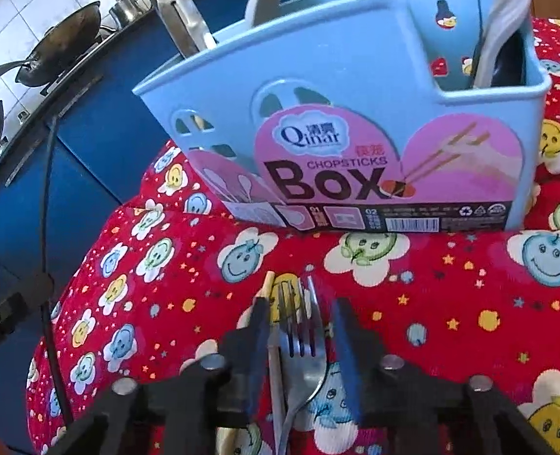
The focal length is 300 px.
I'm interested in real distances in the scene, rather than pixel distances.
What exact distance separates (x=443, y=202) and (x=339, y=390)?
89 mm

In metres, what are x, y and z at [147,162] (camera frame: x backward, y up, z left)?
(-0.668, 0.157, 0.323)

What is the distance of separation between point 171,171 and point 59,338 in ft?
0.702

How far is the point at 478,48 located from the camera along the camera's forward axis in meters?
0.085

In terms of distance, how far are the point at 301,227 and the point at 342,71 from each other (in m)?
0.096

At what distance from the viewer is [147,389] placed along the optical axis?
0.226 feet

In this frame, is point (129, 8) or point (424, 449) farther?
point (129, 8)

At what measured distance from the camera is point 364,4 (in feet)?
0.207

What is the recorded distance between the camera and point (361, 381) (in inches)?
2.76

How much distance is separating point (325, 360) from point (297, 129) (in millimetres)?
93

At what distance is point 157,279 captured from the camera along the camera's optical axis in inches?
7.93

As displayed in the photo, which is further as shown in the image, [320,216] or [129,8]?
[129,8]

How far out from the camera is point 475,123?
0.263 ft

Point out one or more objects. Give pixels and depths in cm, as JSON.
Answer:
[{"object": "fork", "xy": [297, 360], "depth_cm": 12.0}, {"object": "pale chopstick", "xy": [267, 286], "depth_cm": 15.0}, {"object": "box", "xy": [346, 121], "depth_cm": 10.0}]

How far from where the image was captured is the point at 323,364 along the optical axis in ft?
0.368

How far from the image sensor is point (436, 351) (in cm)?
9.5

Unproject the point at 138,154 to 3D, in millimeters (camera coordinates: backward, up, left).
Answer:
(-646, 174, 340)

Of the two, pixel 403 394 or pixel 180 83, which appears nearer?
pixel 403 394
